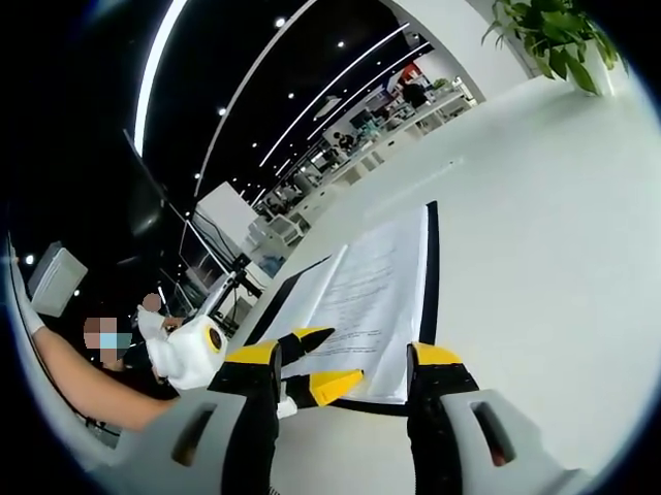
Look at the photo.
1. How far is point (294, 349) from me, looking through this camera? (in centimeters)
23.2 centimeters
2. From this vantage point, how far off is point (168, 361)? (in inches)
4.9 inches
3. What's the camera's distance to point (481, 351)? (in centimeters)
11.9 centimeters
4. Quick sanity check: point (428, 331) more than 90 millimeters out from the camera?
yep
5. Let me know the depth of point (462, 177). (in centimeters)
32.6 centimeters
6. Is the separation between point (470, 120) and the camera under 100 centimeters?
yep
